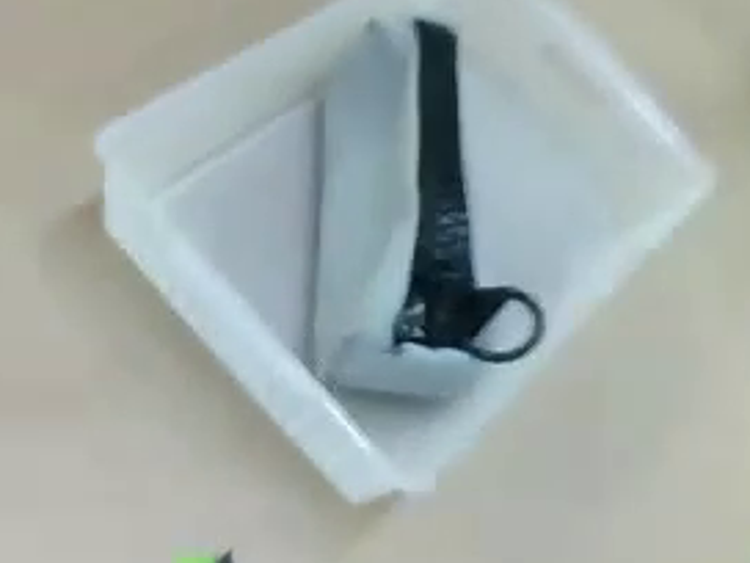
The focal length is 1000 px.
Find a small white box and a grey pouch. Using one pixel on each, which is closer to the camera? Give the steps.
Small white box: pixel (585, 178), depth ≈ 62.2 cm
Grey pouch: pixel (401, 310), depth ≈ 44.8 cm
Compare the depths: 44.8 < 62.2
Closer to the camera: grey pouch
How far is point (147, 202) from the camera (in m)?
0.424
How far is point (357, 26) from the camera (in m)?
0.549
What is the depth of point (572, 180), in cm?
62.5
